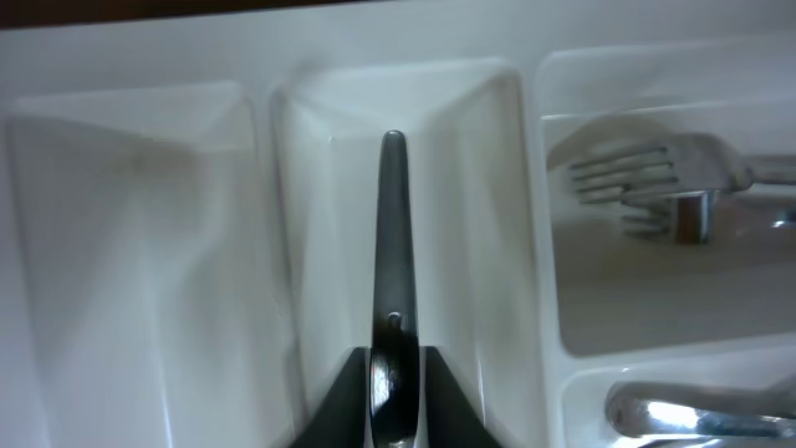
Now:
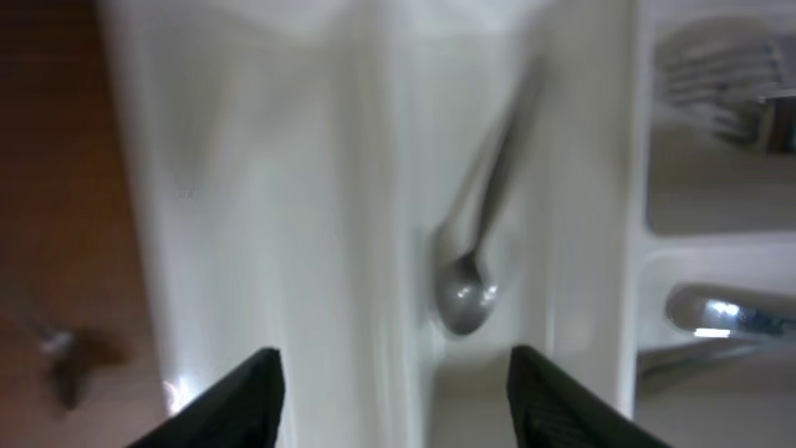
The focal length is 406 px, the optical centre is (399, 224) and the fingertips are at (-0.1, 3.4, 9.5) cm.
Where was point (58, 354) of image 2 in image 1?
out of view
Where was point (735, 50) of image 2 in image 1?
[635, 148]
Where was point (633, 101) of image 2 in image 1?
[533, 214]
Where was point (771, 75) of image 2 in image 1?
[669, 175]
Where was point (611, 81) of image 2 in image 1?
[512, 191]
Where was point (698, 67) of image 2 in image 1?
[603, 165]
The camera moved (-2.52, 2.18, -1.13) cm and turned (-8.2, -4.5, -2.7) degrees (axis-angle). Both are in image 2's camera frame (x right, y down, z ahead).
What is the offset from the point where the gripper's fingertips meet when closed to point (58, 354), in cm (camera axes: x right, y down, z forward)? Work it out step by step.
Match in image 1: out of view, so can't triangulate
Depth by eye ≈ 21.6 cm
Right of the camera ≈ -18.5 cm
Down from the camera ≈ 7.0 cm
From the fingertips = (right, down, depth) - fingertips = (-18.5, 7.0, 21.6) - (-0.1, 3.4, 9.5) = (-18.4, 3.6, 12.1) cm
Between the fingers? no
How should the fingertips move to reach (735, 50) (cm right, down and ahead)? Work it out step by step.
Match in image 1: (635, 148)
Lens distortion: small
With the camera's turn undone = (635, 148) rotated by (8.2, 4.5, 2.7) degrees = (695, 93)
Parallax in y = 93 - 50 = 43 px
Pixels from centre = 93 - 224 = -131 px
Depth = (focal length × move down - pixels from centre × move ahead) / parallax = (406 × 2.18 - (-131) × (-1.13)) / 43 = (885.08 - 148.03) / 43 = 737.05 / 43 = 17.1 cm
Right of the camera ≈ 14.4 cm
Down from the camera ≈ -7.5 cm
From the fingertips = (right, down, depth) - fingertips = (14.4, -7.5, 17.1) - (-0.1, 3.4, 9.5) = (14.5, -10.9, 7.6) cm
Between the fingers? no
